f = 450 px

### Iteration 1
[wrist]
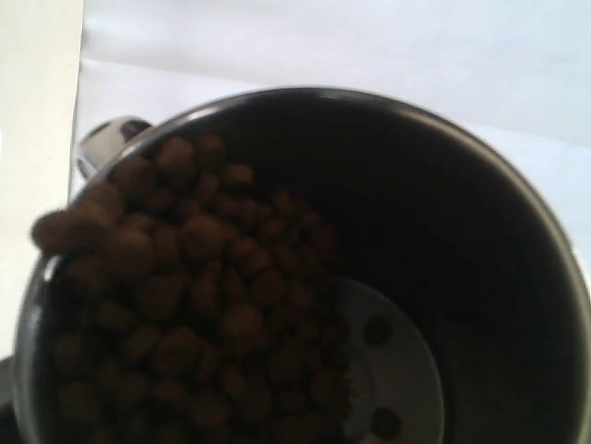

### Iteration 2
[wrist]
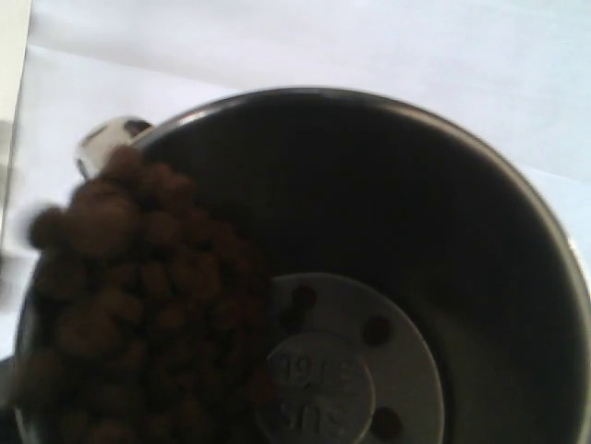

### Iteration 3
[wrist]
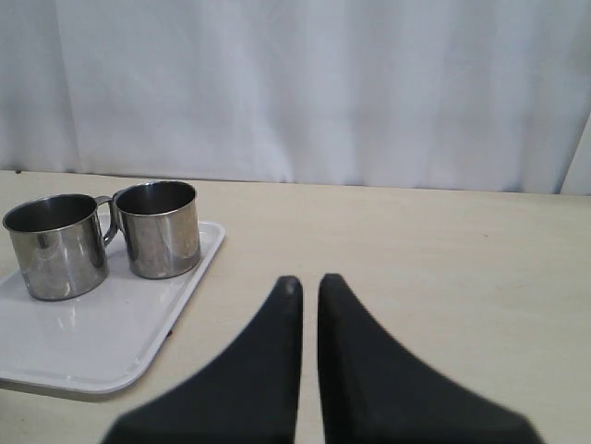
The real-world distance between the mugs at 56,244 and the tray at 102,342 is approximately 106 mm.
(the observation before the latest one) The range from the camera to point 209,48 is 536 mm.
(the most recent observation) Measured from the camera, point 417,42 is 635 mm away.
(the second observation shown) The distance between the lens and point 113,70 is 527 mm.
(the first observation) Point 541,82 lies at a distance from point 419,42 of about 144 mm.
